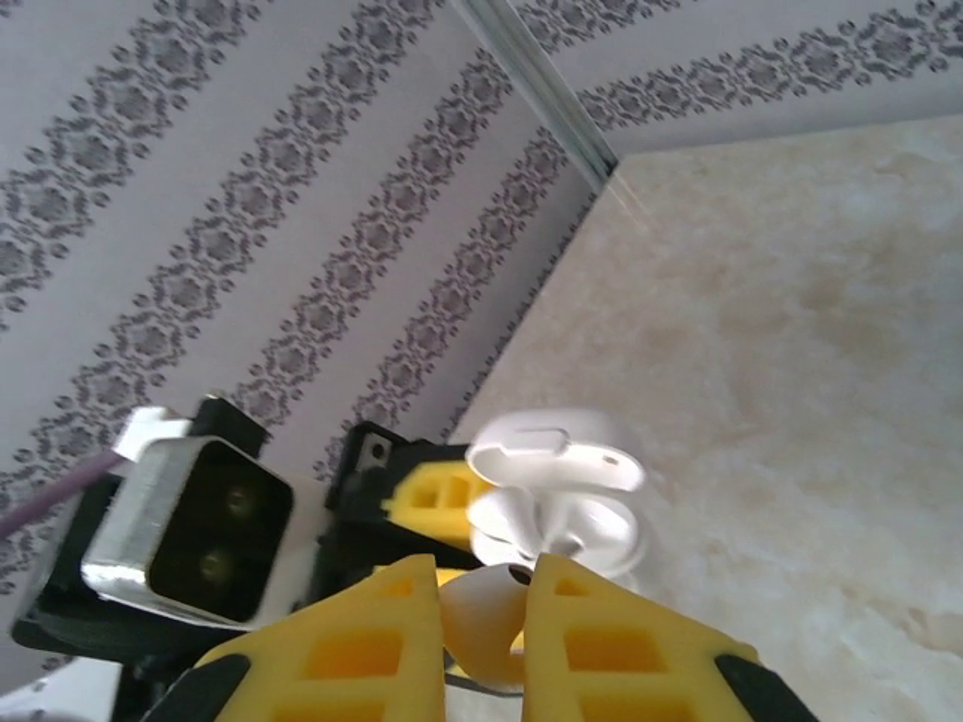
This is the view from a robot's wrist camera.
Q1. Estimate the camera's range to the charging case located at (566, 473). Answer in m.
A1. 0.141 meters.

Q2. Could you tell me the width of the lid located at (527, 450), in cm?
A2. 1.8 centimeters.

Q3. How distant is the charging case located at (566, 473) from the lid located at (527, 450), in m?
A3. 0.012 meters.

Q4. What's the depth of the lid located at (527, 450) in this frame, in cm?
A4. 13.8 centimeters.

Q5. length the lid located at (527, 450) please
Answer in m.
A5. 0.042 meters.

